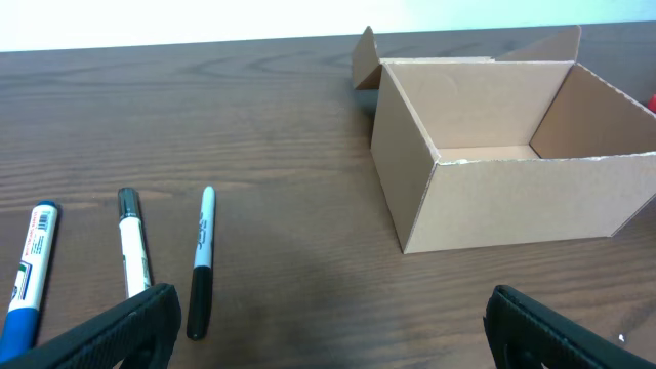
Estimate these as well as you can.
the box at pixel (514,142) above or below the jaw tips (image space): above
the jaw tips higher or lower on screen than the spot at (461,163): lower
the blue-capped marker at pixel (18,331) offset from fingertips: left by 7.5 in, down by 3.8 in, forward by 2.8 in
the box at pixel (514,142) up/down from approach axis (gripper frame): down by 2.1 in
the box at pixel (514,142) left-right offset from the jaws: right by 8.4 in
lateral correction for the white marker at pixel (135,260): left
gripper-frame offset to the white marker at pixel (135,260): left by 5.5 in, down by 3.2 in, forward by 4.7 in
